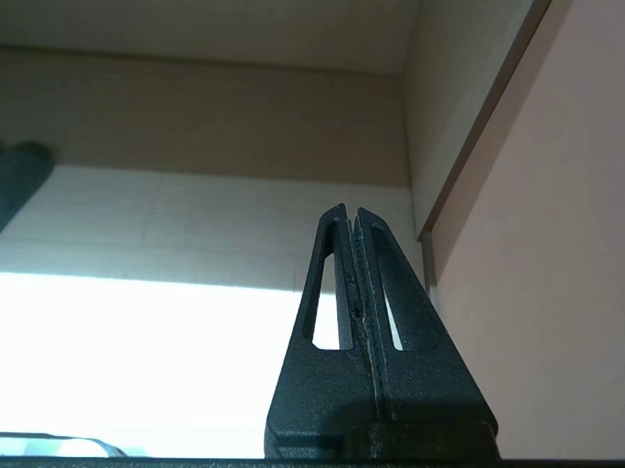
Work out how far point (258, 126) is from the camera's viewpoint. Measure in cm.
99.9 cm
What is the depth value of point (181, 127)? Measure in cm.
98.6 cm
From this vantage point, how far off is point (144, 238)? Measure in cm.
83.5 cm
